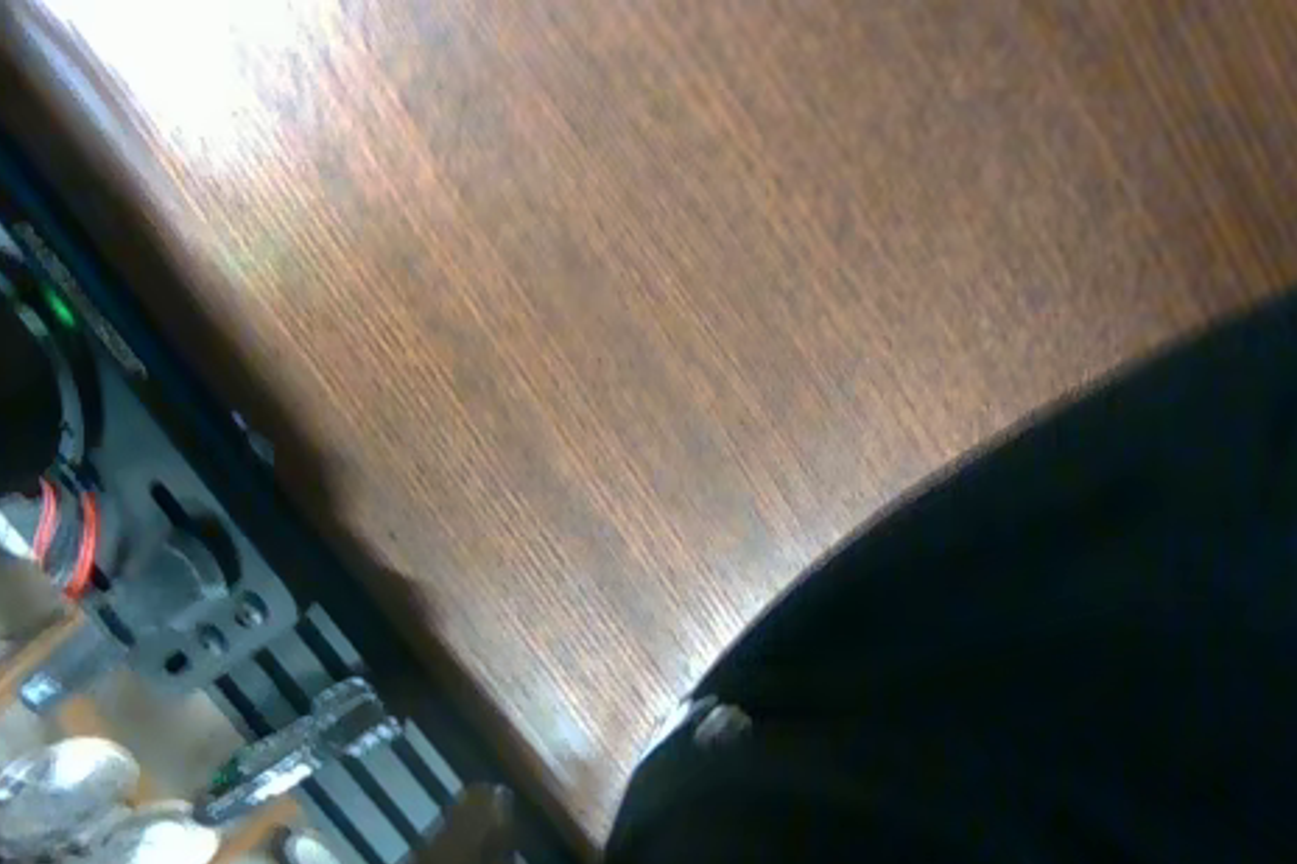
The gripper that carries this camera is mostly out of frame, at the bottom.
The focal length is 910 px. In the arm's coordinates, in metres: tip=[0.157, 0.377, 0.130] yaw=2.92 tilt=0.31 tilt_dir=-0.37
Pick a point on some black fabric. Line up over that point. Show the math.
Black fabric: pixel (1094, 784)
Going straight down, the gripper lands at: (755, 439)
Gap right in the image ≈ 0.084 m
Gap up in the image ≈ -0.066 m
Image right, in the arm's axes = (cos(yaw), sin(yaw)) = (cos(2.92), sin(2.92)) = (-0.976, 0.220)
Image up, in the arm's axes = (-sin(yaw), cos(yaw)) = (-0.220, -0.976)
Move = gap right × image right + gap up × image up = 0.084 × (-0.976, 0.220) + (-0.066) × (-0.220, -0.976) = (-0.067, 0.083) m
Goal = tip + move = (0.157, 0.377) + (-0.067, 0.083) = (0.090, 0.460) m
Length of the move = √((-0.067)² + 0.083²) = 0.107 m
Lined up before moving (within 0.02 m)? 0.107 ≥ 0.02, so no
